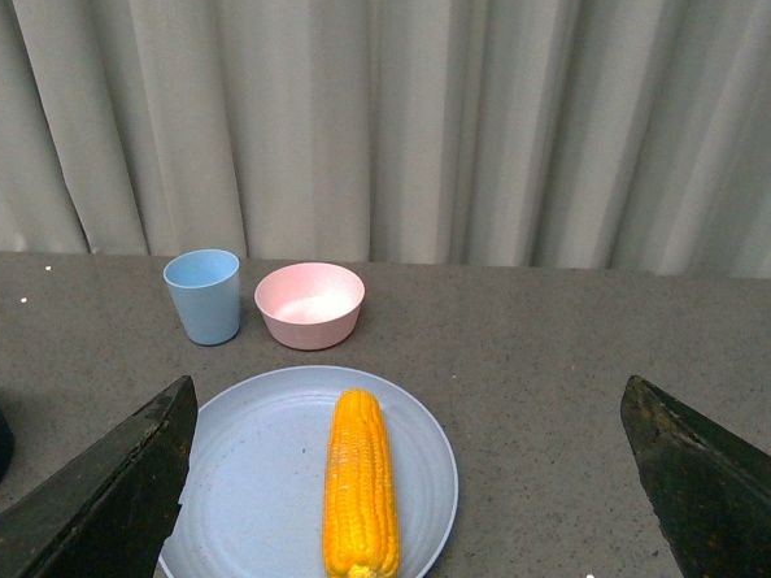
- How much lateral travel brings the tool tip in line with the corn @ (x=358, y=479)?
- 0.3 inches left
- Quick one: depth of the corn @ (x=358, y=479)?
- 13.9 inches
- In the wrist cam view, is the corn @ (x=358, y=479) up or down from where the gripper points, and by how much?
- 9.0 inches down
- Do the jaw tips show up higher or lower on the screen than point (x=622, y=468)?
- higher
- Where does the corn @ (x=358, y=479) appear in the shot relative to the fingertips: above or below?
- below
